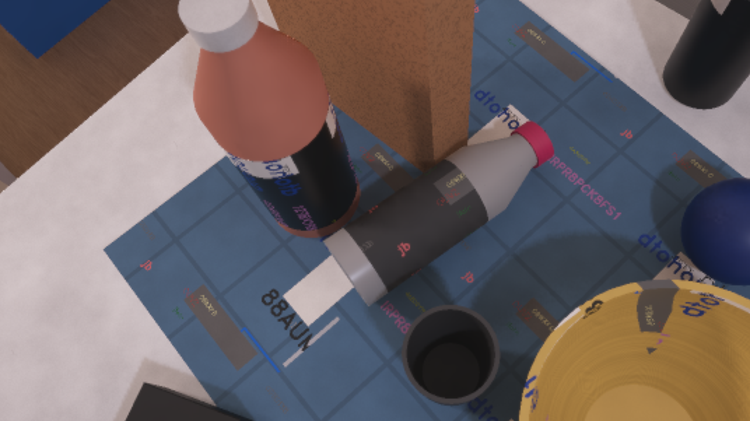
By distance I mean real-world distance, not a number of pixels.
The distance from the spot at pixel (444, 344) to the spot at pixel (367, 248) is 82 millimetres.
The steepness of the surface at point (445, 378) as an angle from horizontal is 0 degrees.
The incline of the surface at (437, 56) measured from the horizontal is 90 degrees.
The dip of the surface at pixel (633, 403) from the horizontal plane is 0 degrees.
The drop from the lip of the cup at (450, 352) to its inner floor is 76 millimetres.
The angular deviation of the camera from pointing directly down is 23 degrees.
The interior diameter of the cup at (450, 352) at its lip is 46 millimetres.
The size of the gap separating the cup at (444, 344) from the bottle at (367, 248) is 38 millimetres.
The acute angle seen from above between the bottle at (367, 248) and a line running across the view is 34 degrees.
